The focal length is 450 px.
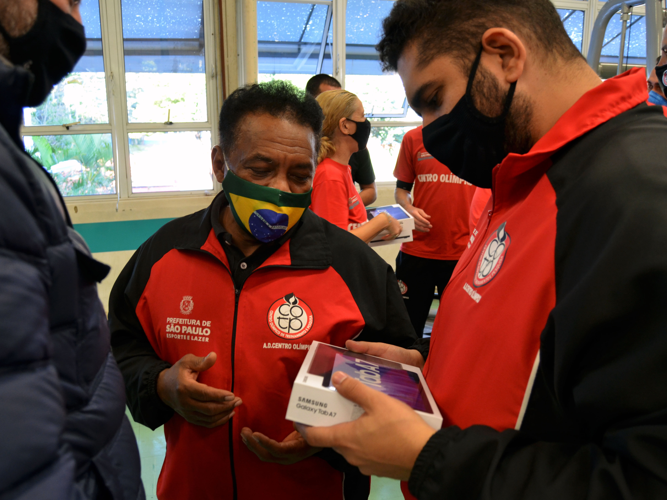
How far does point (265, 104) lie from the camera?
1.35 meters

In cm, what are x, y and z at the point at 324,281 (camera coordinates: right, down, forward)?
(-2, 9, 126)

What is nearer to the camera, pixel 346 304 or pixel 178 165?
pixel 346 304

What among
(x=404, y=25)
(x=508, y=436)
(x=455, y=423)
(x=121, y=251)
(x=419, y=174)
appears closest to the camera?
(x=508, y=436)

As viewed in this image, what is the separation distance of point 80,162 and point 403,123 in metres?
3.59

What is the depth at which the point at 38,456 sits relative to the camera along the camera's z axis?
0.45 metres

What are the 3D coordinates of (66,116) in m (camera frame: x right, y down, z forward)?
(-2.54, -1.27, 4.31)

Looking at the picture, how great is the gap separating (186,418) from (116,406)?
0.55 m

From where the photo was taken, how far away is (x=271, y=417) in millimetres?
1185

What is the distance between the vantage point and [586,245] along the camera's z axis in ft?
2.08

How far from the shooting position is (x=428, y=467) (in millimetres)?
677

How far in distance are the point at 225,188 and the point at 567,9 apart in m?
6.34

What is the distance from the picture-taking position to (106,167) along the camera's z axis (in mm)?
4548

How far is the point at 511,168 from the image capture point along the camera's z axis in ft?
2.88

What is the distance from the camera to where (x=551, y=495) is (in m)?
0.60

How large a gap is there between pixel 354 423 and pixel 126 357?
809 millimetres

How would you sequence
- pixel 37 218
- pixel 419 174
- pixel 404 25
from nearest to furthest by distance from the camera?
pixel 37 218, pixel 404 25, pixel 419 174

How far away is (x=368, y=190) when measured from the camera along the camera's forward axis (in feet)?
12.8

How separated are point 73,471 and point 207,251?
0.78 metres

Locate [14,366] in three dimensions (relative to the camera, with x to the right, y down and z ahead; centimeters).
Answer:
(-32, 12, 45)

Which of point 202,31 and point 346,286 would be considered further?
point 202,31

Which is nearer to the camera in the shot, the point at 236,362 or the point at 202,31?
the point at 236,362

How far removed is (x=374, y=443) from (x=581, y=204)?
1.58 feet
